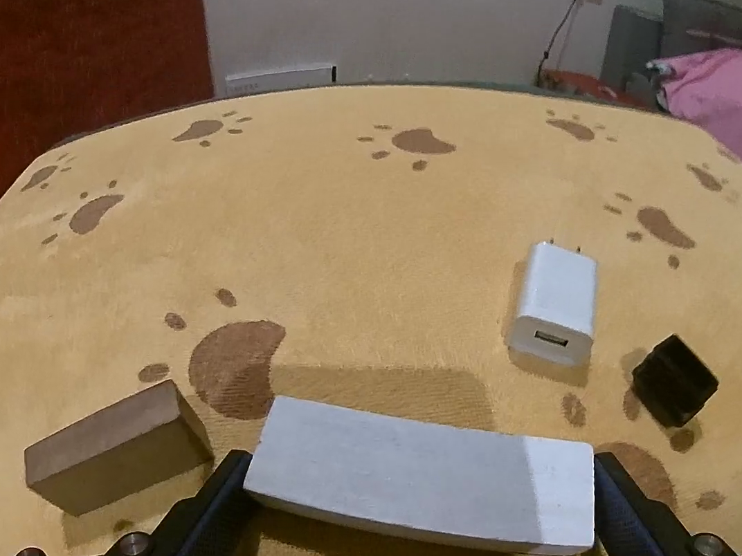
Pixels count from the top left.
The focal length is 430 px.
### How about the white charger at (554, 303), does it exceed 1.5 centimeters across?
Yep

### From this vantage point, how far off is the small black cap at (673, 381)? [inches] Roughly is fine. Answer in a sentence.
The small black cap at (673, 381) sits 5 inches from the camera.

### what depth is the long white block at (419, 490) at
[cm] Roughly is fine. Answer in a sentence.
The long white block at (419, 490) has a depth from the camera of 10 centimeters.

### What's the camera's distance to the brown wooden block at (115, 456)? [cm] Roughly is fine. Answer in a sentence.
The brown wooden block at (115, 456) is at a depth of 9 centimeters.

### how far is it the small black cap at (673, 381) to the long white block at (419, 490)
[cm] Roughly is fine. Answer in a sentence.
The distance of the small black cap at (673, 381) from the long white block at (419, 490) is about 10 centimeters.

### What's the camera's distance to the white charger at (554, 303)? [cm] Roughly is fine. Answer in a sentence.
The camera is separated from the white charger at (554, 303) by 15 centimeters.

